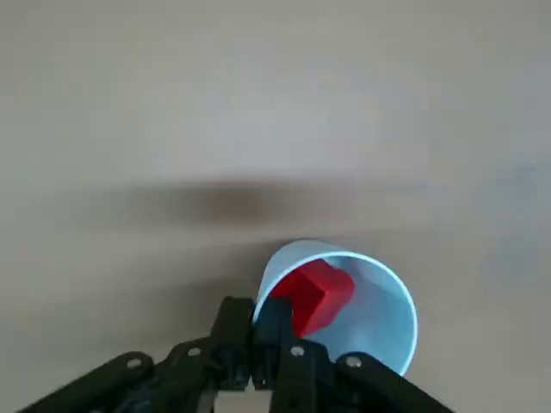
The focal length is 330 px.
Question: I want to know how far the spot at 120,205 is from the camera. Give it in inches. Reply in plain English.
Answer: In this image, the depth of the spot at 120,205 is roughly 8.5 in.

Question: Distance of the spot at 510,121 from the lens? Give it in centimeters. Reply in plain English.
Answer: From the lens, the spot at 510,121 is about 23.0 cm away.

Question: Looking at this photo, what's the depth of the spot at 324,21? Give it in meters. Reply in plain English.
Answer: Measured from the camera, the spot at 324,21 is 0.212 m away.

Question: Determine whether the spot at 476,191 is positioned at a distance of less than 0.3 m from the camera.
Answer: Yes

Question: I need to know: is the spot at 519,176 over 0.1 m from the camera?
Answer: Yes

